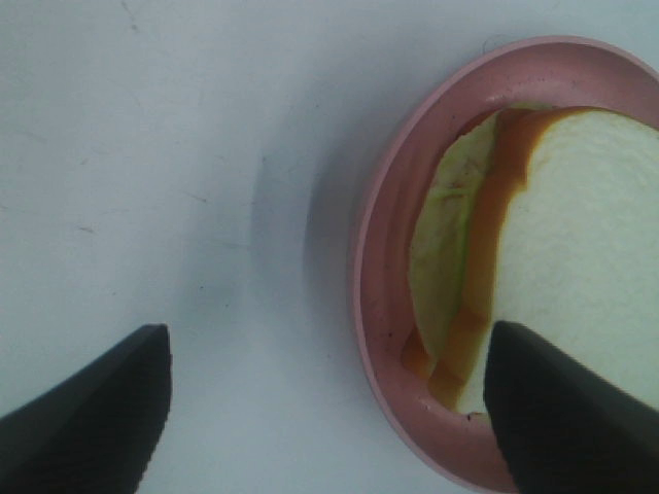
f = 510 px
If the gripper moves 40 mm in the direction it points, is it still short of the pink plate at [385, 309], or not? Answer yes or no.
yes
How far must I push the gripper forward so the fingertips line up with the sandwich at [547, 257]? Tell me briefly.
Something like 87 mm.
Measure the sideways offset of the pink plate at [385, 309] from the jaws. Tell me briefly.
28 mm right.
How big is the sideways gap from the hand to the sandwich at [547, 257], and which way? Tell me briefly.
Roughly 89 mm right for the sandwich at [547, 257].
